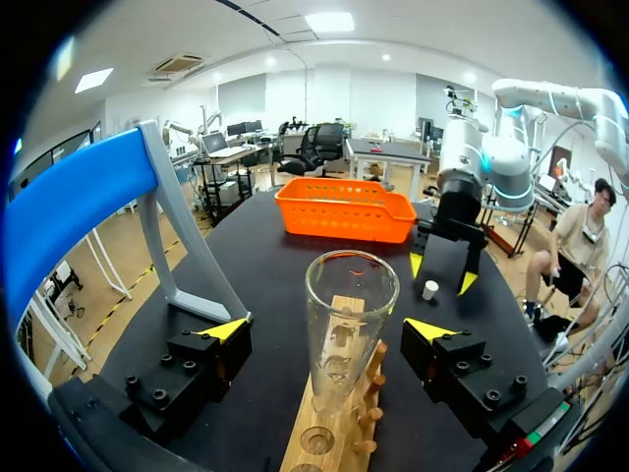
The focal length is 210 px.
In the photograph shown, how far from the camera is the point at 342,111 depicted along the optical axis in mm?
4205

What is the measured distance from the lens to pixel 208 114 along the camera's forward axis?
4.43 meters

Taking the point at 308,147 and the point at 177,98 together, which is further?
the point at 177,98

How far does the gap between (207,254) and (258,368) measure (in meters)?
0.14

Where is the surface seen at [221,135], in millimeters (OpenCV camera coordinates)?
(-1153, -1240, 1896)

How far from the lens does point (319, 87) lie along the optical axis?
3.91 meters

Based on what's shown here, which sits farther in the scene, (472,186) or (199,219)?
(199,219)

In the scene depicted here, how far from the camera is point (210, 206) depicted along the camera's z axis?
2041mm

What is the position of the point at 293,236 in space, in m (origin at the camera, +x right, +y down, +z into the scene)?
(-0.067, -0.020, 0.449)

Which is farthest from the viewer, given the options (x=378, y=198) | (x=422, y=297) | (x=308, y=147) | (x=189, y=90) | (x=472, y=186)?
(x=189, y=90)

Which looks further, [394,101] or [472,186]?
[394,101]

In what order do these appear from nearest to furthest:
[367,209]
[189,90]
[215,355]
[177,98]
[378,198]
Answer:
[215,355] < [367,209] < [378,198] < [177,98] < [189,90]

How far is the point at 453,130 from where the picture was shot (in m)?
0.33

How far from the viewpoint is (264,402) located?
0.17 metres

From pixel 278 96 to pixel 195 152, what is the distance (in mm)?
3074

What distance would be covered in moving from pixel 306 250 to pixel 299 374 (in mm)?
244

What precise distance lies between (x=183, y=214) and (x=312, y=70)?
220.91 inches

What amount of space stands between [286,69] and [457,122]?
5.58 meters

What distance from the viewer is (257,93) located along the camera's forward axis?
4274 mm

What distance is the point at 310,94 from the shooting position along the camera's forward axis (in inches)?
164.60

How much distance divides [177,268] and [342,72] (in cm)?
530.2

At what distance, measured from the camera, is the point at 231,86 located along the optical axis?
13.575 feet

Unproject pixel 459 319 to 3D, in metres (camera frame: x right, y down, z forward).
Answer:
(0.209, 0.114, 0.260)
